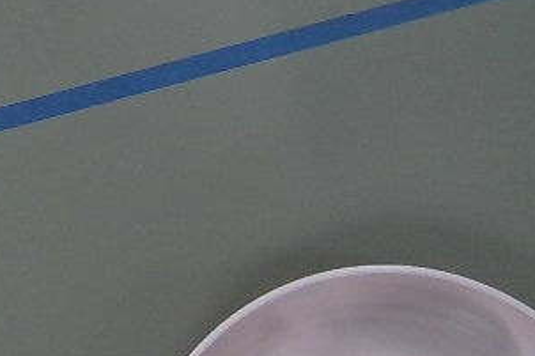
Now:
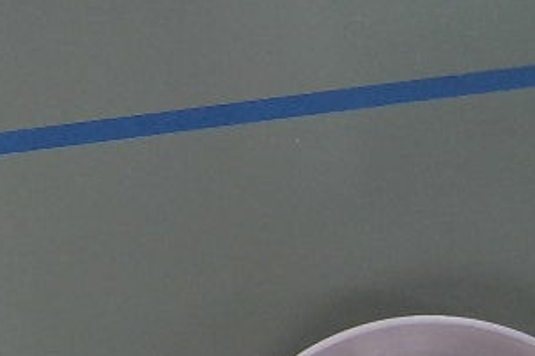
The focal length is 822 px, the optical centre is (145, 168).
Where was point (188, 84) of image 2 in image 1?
[76, 60]
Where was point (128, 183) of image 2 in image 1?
[26, 172]
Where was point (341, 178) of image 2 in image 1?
[246, 136]
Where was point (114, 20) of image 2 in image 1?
out of view
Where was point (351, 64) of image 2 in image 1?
[243, 17]
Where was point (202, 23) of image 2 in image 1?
out of view
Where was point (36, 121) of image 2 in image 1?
out of view
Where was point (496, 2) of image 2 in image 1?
out of view
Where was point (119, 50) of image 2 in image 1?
out of view
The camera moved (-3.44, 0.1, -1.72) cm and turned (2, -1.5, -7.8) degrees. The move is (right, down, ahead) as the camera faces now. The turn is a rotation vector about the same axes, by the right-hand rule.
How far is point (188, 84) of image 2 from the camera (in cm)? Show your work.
In image 1: (76, 60)
Lens distortion: small
Without the rotation = (76, 60) rotated by (-2, 1.5, 7.8) degrees = (111, 82)
Shift in x = 111 - 188 = -77 px
Pixels from centre = 111 - 145 = -34 px
Depth = (focal length * move right - pixels from centre * move ahead) / shift = (822 * (-3.44) - (-34) * (-1.72)) / (-77) = (-2827.68 - 58.48) / (-77) = -2886.16 / (-77) = 37.5 cm
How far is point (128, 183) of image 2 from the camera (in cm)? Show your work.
In image 1: (26, 172)
Lens distortion: small
Without the rotation = (26, 172) rotated by (-2, 1.5, 7.8) degrees = (46, 186)
Shift in x = 46 - 128 = -82 px
Pixels from centre = 46 - 145 = -99 px
Depth = (focal length * move right - pixels from centre * move ahead) / shift = (822 * (-3.44) - (-99) * (-1.72)) / (-82) = (-2827.68 - 170.28) / (-82) = -2997.96 / (-82) = 36.6 cm
